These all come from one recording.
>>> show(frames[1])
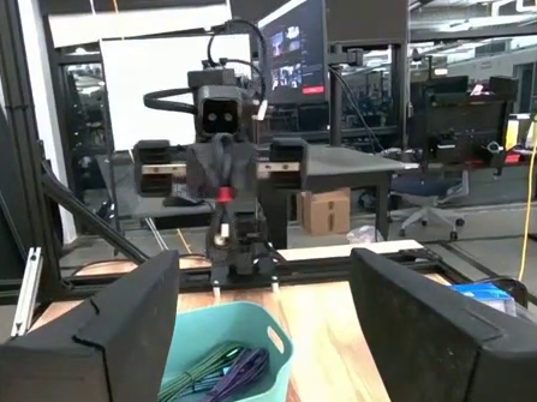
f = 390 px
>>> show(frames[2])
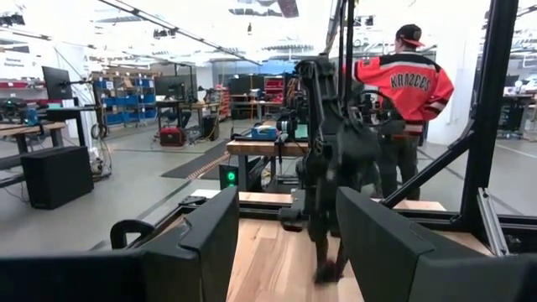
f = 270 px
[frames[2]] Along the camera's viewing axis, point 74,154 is 3.01 m out.
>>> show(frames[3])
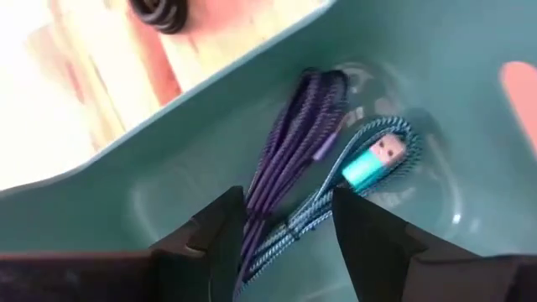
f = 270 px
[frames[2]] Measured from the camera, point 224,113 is 5.82 m away.
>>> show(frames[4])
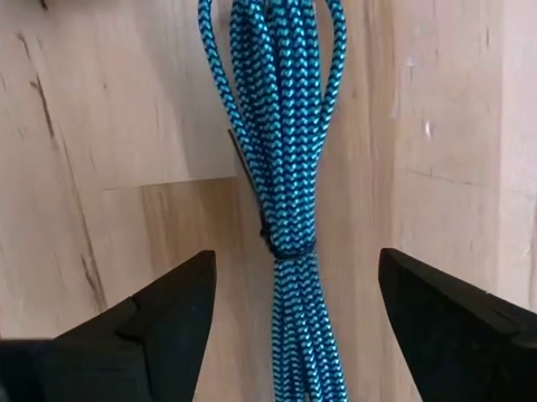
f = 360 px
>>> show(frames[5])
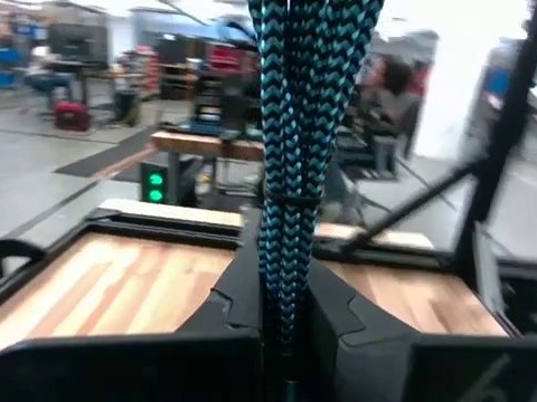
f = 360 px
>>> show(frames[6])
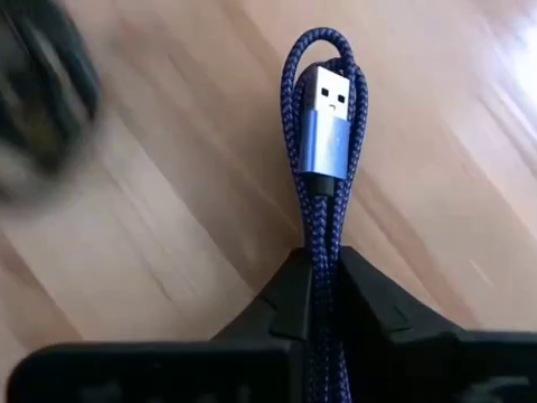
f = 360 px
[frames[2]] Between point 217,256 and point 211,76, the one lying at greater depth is point 211,76.
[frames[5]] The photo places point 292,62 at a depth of 0.07 m.
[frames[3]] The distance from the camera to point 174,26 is 0.15 m.
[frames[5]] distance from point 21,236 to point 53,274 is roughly 2.10 m
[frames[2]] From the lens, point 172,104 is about 5.57 m away.
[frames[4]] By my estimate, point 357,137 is 0.11 m from the camera.
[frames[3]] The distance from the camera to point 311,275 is 0.16 m.
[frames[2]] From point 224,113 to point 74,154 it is 3.17 m.
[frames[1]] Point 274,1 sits 3.14 m from the camera.
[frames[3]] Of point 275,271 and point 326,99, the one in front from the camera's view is point 326,99.
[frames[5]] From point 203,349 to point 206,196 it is 2.54 m.
